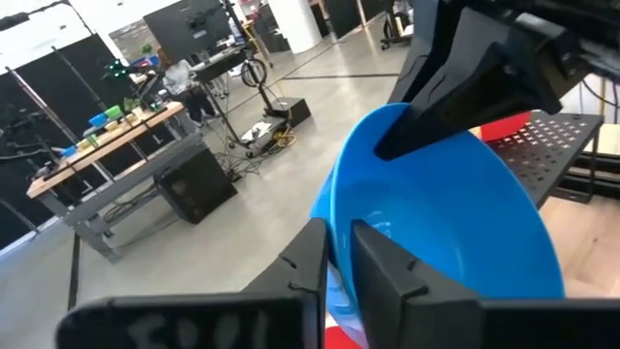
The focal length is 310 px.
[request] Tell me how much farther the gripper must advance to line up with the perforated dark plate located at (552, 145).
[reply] about 261 millimeters
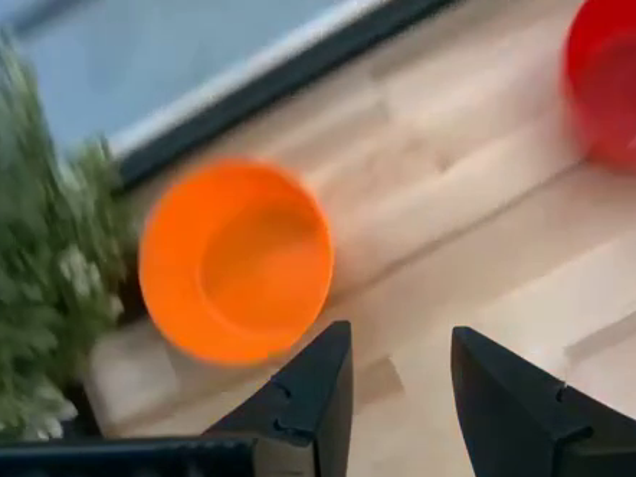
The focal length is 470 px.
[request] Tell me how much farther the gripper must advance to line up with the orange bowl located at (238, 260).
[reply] about 215 millimeters
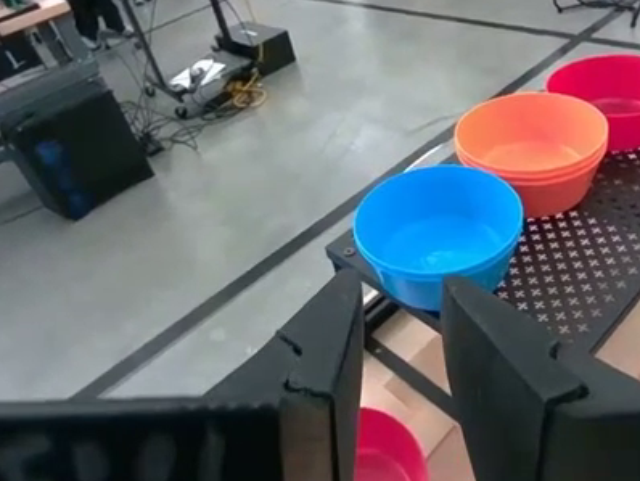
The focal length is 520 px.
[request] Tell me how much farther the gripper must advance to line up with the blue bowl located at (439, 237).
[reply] about 278 millimeters
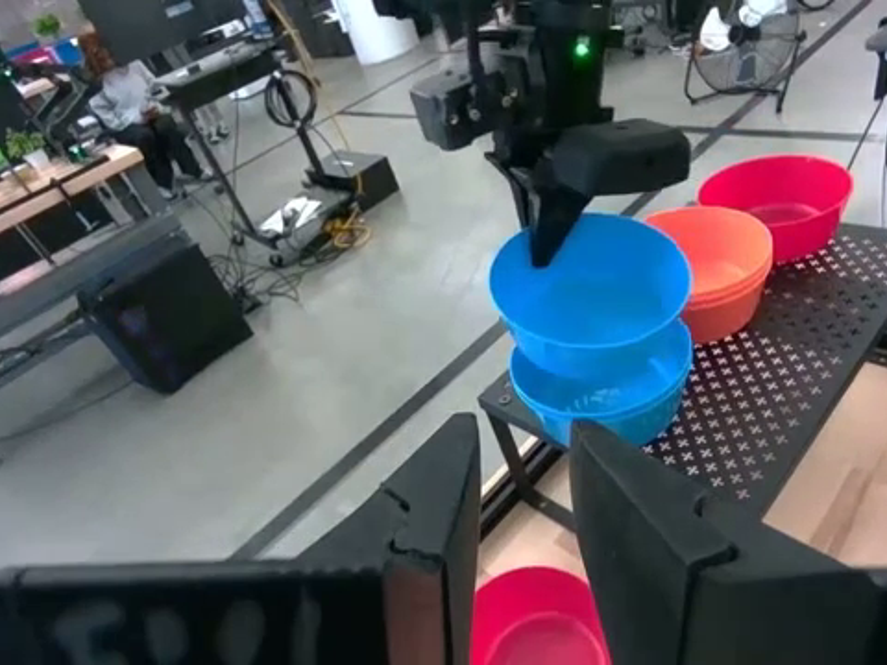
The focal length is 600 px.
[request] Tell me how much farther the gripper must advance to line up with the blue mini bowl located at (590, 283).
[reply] about 310 millimeters
